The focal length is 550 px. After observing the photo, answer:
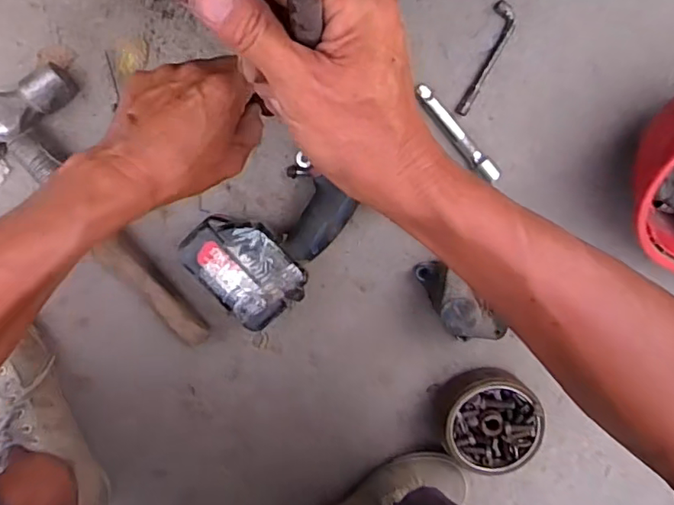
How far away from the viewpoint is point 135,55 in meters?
0.552

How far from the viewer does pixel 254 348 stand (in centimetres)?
60.4

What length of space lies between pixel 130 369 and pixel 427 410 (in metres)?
0.332

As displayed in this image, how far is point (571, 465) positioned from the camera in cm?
63.9

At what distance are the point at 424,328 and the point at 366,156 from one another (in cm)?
38.9

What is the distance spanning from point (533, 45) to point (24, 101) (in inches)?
19.98

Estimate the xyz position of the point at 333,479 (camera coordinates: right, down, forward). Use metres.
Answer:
(-0.004, 0.258, 0.625)

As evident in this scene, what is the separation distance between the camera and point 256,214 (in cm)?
58.0

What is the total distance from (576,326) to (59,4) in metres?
0.559

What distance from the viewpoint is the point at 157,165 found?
356 millimetres

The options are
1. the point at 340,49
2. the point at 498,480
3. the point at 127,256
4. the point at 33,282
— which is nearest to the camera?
the point at 340,49

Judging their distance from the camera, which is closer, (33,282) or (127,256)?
(33,282)

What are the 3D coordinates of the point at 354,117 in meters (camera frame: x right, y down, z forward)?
(0.008, -0.062, 0.252)

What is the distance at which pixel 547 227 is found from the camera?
27.2cm

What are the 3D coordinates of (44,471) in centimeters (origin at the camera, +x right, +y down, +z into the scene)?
(-27.9, 20.9, 51.9)

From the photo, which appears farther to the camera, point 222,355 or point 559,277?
point 222,355

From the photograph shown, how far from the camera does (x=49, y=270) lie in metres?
0.330

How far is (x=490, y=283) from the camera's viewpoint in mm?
286

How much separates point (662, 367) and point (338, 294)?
1.204 ft

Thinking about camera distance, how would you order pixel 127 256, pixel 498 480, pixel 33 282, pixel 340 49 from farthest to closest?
pixel 498 480, pixel 127 256, pixel 33 282, pixel 340 49

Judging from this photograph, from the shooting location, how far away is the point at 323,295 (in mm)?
596

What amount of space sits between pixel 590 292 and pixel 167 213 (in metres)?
0.431

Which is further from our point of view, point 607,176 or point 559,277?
point 607,176
